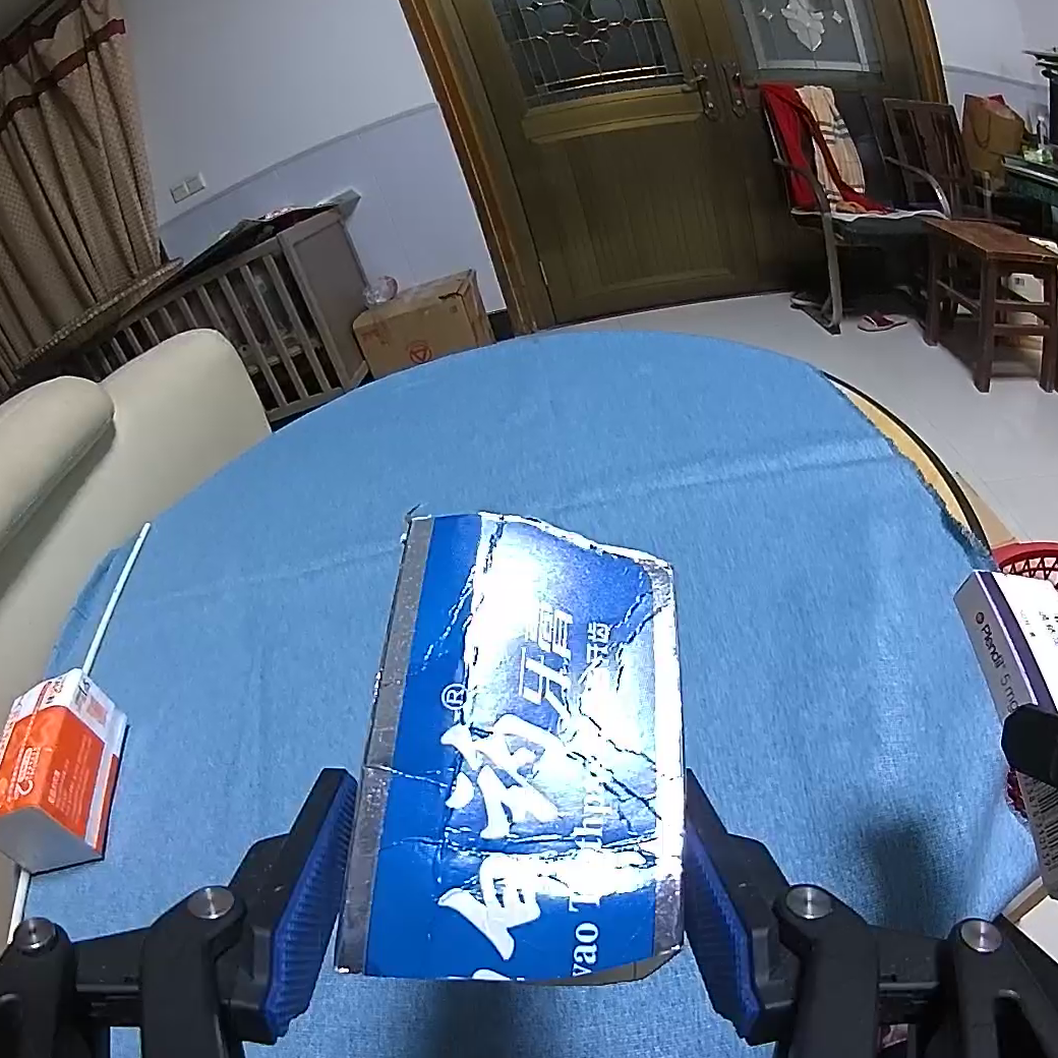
Q1. Would the orange box located at (53, 788) sit on the left once the photo is rotated through 180 degrees?
(A) yes
(B) no
A1. (B) no

Q2. If the photo were mistakenly rotated 180 degrees and then flipped top-to-bottom, which side of centre would the orange box located at (53, 788) be on, right or left?
(A) left
(B) right
A2. (B) right

